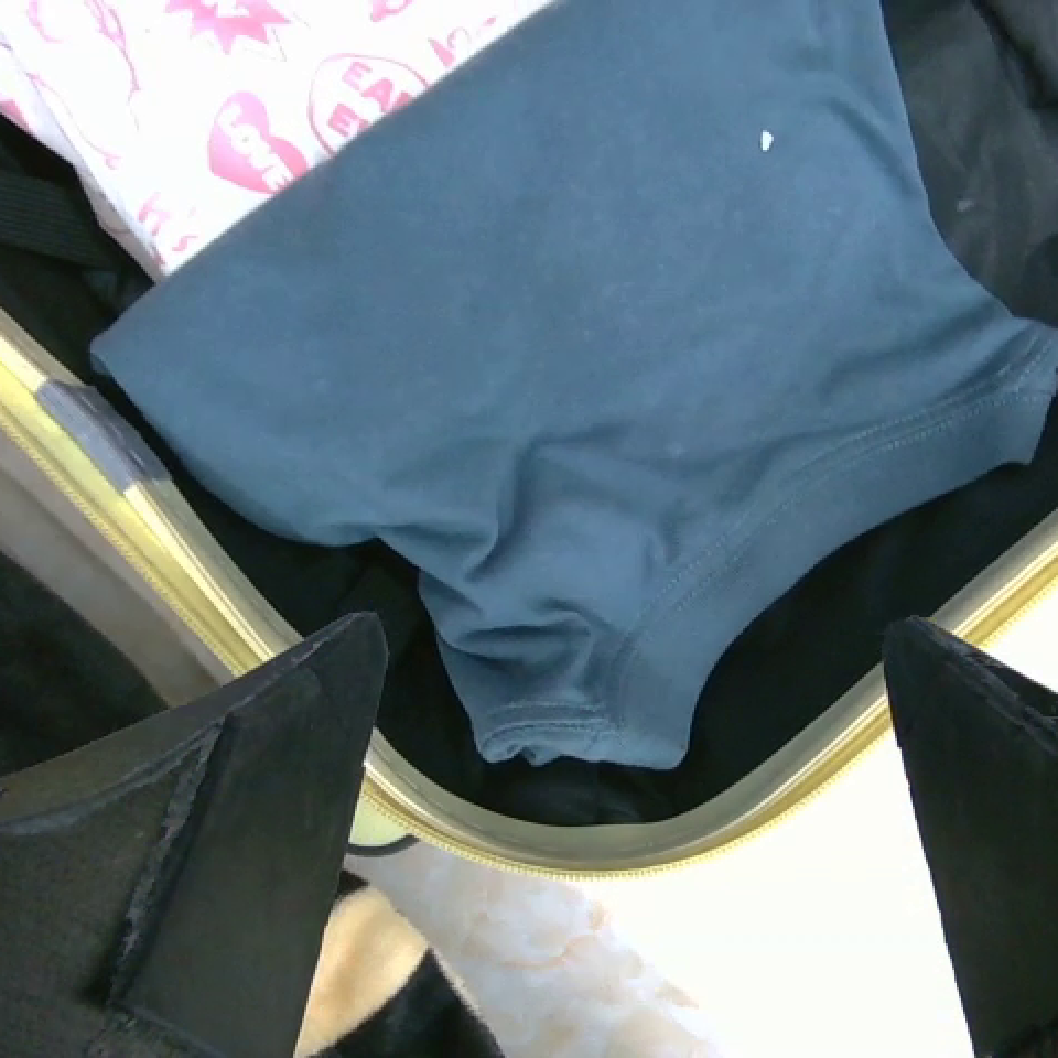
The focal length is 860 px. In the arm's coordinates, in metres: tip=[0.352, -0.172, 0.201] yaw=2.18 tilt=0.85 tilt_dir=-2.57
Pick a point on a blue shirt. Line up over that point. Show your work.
Blue shirt: pixel (578, 331)
Where the gripper would land: (624, 585)
Gap right in the image: about -0.013 m
Gap up in the image: about 0.075 m
Image right, in the arm's axes = (cos(yaw), sin(yaw)) = (cos(2.18), sin(2.18)) = (-0.572, 0.820)
Image up, in the arm's axes = (-sin(yaw), cos(yaw)) = (-0.820, -0.572)
Move = gap right * image right + gap up * image up = -0.013 * (-0.572, 0.820) + 0.075 * (-0.820, -0.572) = (-0.054, -0.054) m
Goal = tip + move = (0.352, -0.172) + (-0.054, -0.054) = (0.298, -0.226) m
Length of the move = sqrt((-0.054)^2 + (-0.054)^2) = 0.076 m
Lined up to begin with (within 0.02 m)? 0.076 >= 0.02, so no
